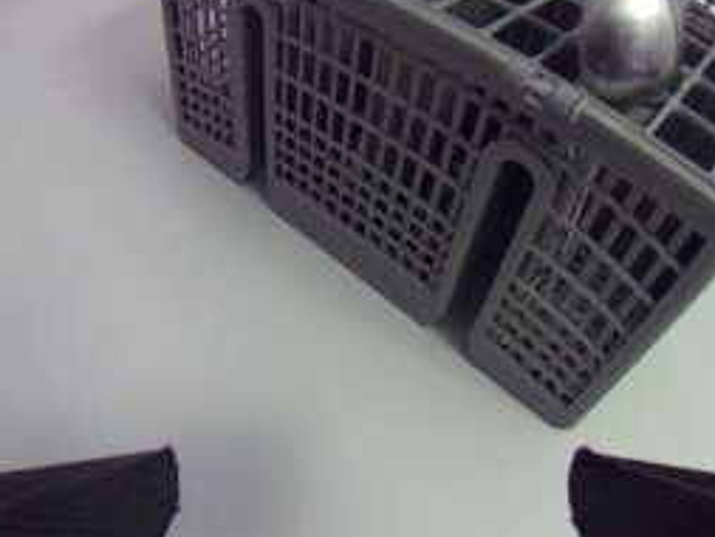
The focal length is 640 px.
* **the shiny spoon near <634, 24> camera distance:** 12.3 centimetres
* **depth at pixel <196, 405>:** 20.9 centimetres
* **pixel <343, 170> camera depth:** 21.3 centimetres
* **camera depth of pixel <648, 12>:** 12.2 centimetres
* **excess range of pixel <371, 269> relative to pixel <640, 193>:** 10.0 centimetres
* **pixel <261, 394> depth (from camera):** 21.4 centimetres
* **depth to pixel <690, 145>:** 13.6 centimetres
